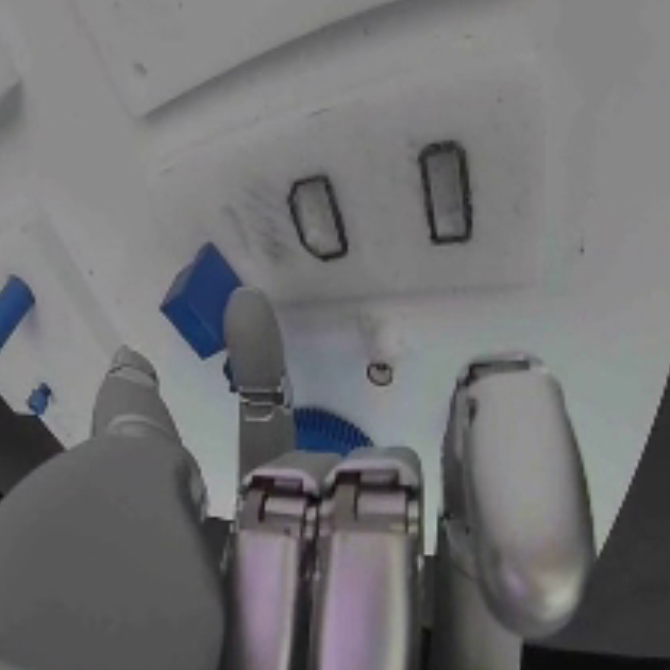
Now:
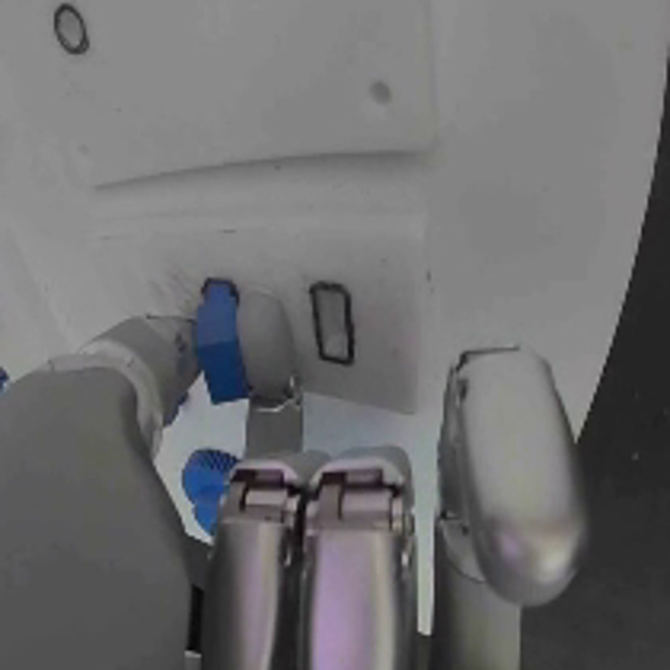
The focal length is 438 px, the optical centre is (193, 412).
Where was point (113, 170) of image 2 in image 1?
[176, 81]
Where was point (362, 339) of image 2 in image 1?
[480, 205]
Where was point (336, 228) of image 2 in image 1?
[443, 75]
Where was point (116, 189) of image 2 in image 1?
[176, 114]
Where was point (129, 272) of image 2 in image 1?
[198, 209]
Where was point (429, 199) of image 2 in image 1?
[528, 29]
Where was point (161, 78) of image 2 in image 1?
out of view
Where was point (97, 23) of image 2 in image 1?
out of view
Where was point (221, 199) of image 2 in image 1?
[304, 86]
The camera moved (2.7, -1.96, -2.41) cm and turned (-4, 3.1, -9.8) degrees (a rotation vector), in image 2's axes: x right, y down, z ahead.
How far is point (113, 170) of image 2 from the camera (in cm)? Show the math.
In image 1: (176, 81)
Lens distortion: too large to triangulate
Depth ≈ 12.3 cm
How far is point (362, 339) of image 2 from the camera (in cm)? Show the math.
In image 1: (480, 205)
Lens distortion: too large to triangulate
Depth ≈ 11.9 cm
